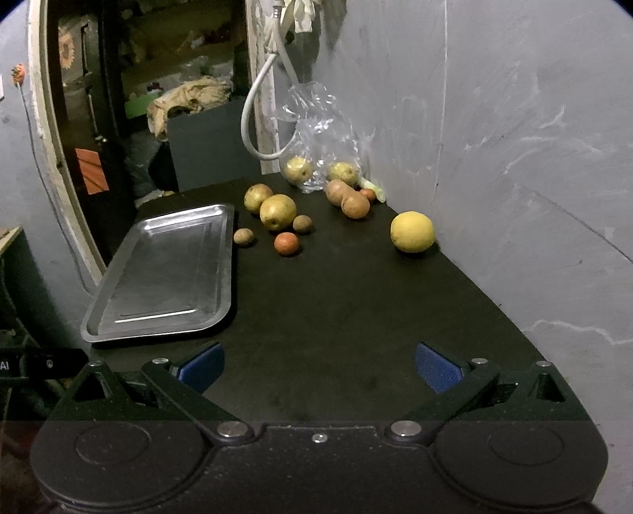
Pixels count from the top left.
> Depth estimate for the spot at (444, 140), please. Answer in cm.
The spot at (444, 140) sits about 33.6 cm away.
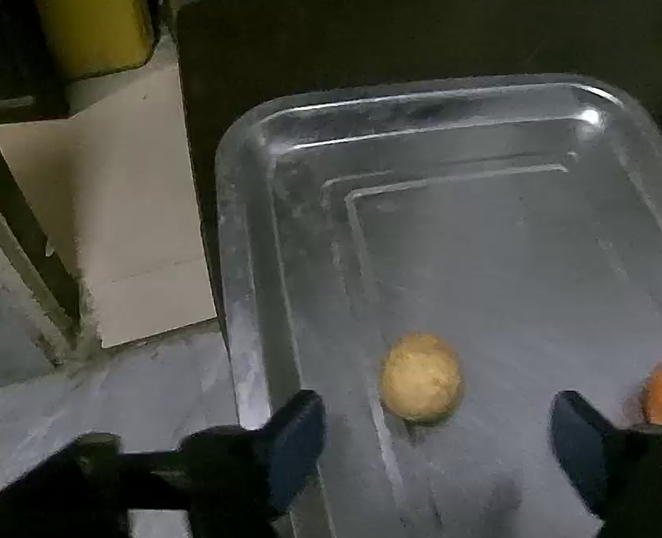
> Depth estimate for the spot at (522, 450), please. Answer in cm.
The spot at (522, 450) sits about 18.7 cm away.
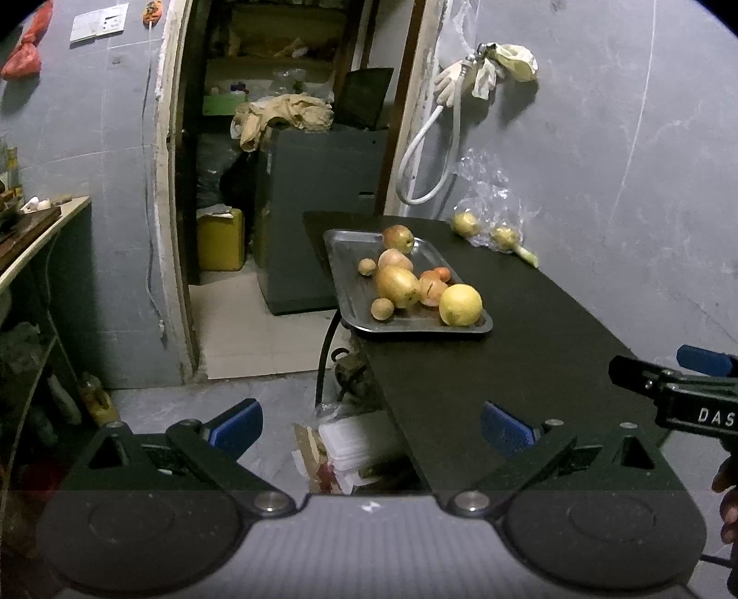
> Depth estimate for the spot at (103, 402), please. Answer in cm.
The spot at (103, 402) sits about 88.0 cm away.
